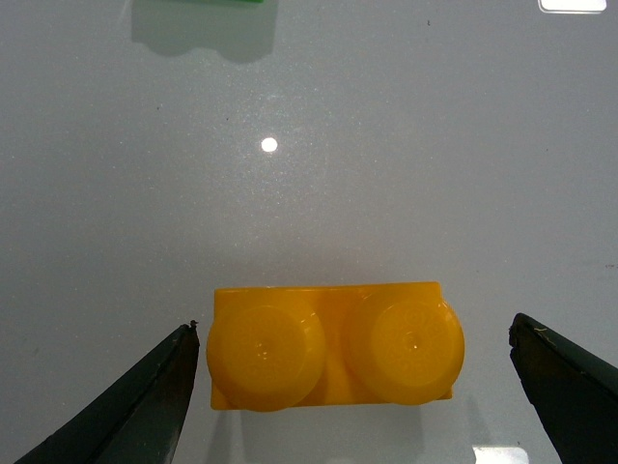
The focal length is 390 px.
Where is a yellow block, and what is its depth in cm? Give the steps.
Pixel: (288, 347)
Opposite edges: (206, 351), (463, 342)
Size in pixels = sqrt((463 - 206)**2 + (351 - 342)**2) = 257 px
True size ~ 5.7 cm
Depth = focal length * true size / size in pixels = 390 * 5.7 / 257 = 8.6 cm
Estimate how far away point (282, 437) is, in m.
0.133
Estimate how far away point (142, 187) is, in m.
0.155
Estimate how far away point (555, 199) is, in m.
0.161
